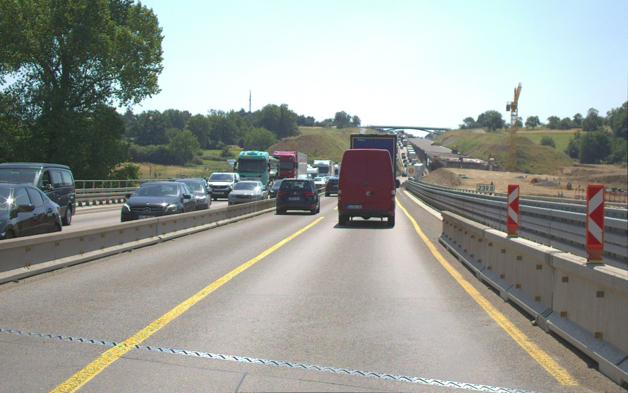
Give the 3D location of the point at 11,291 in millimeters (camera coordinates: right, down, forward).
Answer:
(-3966, 1297, 14779)

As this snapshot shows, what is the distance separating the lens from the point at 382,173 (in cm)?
3732

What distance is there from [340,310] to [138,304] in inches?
96.4

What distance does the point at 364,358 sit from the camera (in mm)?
9713

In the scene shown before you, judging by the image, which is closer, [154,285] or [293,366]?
[293,366]

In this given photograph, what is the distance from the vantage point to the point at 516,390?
8304 millimetres

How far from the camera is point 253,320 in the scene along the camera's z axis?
40.0 ft

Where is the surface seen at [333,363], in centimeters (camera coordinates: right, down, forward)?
(18, 143, 945)

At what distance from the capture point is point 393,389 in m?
8.20

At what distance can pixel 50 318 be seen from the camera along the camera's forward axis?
39.6 feet

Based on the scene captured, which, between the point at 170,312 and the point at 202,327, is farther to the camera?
the point at 170,312

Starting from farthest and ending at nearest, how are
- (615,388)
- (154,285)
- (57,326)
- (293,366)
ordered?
(154,285), (57,326), (293,366), (615,388)

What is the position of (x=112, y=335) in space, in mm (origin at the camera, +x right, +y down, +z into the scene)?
(-1926, 1377, 10843)

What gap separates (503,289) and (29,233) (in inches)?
314

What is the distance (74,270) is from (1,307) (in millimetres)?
5260

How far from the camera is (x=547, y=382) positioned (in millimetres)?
8743

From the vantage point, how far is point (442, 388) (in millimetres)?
8461

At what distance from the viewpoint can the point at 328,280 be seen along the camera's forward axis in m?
17.3

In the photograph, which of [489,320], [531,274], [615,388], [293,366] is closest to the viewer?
[615,388]

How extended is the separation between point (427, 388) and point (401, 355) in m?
1.60

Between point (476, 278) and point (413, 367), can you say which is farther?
point (476, 278)

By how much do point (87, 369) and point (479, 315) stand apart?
5.64 metres

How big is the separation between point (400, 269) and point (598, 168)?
10013mm
